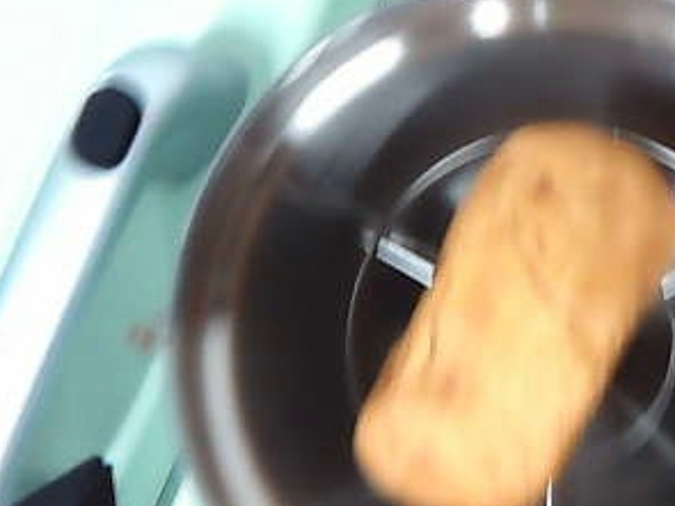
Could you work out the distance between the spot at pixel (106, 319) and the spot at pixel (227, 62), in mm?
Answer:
76 mm.
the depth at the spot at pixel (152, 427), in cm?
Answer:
30.3 cm.
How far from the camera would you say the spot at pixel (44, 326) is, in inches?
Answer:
10.1 in.
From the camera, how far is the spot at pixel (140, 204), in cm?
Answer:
26.5 cm.
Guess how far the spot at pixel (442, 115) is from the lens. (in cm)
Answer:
23.0 cm.
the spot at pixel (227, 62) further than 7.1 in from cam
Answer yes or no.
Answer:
Yes.
